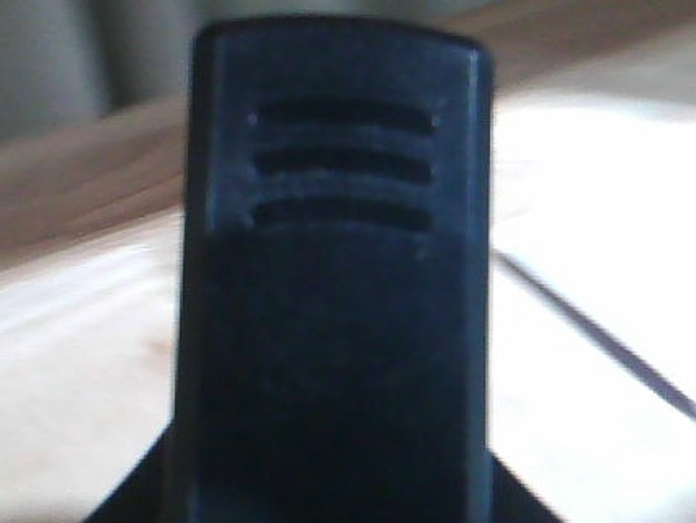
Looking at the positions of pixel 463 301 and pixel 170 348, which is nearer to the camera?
pixel 463 301

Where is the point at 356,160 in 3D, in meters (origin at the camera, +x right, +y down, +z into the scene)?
(0.001, -0.011, 0.086)

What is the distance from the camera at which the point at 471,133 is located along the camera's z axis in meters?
0.088

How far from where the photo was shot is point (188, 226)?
8.5cm

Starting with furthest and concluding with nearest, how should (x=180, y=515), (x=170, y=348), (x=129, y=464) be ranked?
(x=170, y=348), (x=129, y=464), (x=180, y=515)

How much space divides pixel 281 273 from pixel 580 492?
15.9 centimetres

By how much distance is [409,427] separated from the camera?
3.24 inches

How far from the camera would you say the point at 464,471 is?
0.081 m

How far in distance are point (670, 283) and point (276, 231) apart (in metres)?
0.231

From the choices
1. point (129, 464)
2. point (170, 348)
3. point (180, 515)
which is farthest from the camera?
point (170, 348)

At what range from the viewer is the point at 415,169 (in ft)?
0.284

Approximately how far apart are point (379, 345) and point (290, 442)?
0.013 meters

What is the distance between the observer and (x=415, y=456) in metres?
0.082

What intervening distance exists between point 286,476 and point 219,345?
0.015 metres

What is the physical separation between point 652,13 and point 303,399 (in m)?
0.456

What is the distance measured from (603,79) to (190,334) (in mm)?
372

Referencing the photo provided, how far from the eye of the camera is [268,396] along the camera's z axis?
0.082 meters

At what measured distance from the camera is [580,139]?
1.195ft

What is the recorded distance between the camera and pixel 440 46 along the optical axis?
0.088 metres

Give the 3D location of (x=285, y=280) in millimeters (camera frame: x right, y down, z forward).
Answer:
(-7, 2, 84)

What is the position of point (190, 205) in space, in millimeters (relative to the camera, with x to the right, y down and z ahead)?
(-17, -6, 85)

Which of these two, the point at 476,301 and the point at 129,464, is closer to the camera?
the point at 476,301
